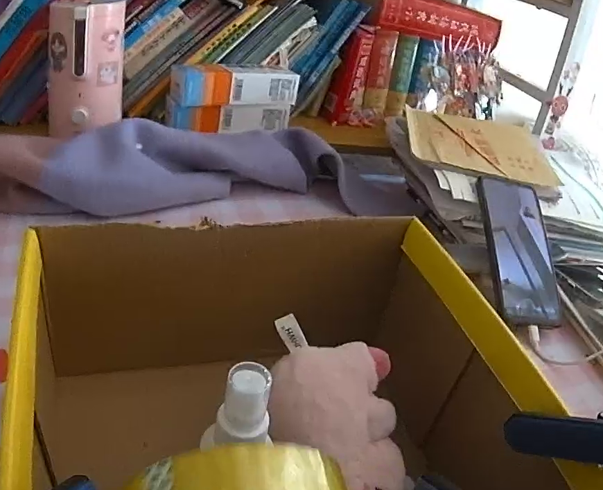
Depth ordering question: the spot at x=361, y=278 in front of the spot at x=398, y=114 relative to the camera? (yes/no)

yes

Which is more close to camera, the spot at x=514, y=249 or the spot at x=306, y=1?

the spot at x=514, y=249

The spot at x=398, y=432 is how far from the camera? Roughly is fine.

33 centimeters

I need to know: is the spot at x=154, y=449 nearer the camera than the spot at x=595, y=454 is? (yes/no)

no

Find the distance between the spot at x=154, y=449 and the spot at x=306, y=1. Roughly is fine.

62 centimeters

